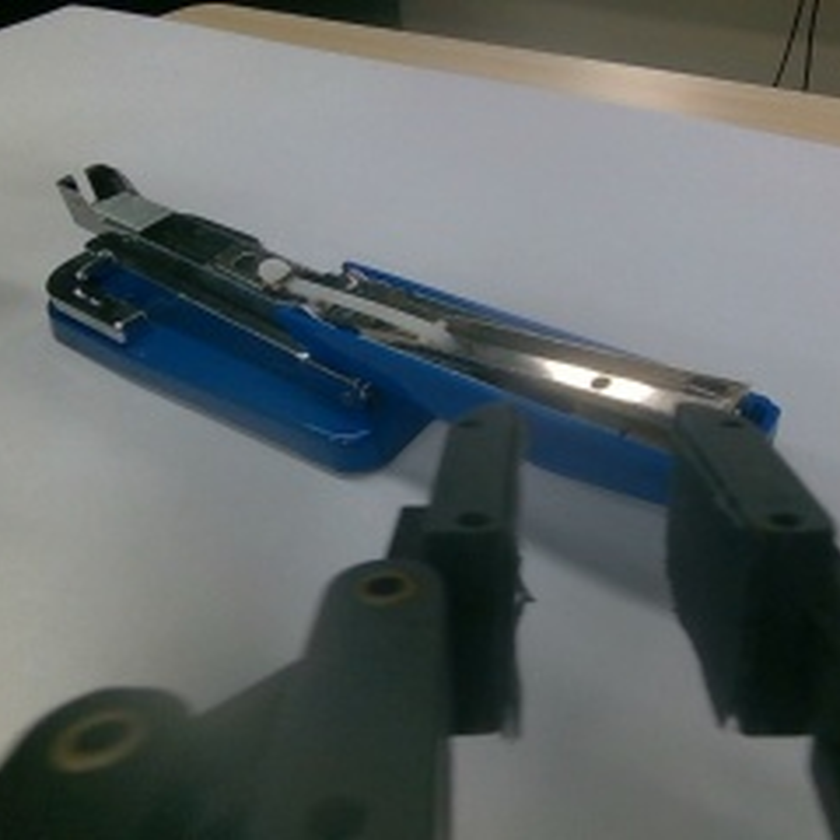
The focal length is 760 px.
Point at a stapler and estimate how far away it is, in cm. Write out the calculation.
Location: (341, 358)
Edges: (360, 472), (424, 283)
Apparent span = √((424 - 360)² + (472 - 283)²) = 200 px
True span ≈ 4.7 cm
Distance = focal length · true span / apparent span = 760 · 4.7 / 200 = 17.9 cm
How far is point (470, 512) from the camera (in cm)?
7.9
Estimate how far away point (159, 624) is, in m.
0.15
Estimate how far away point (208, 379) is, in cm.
19.6
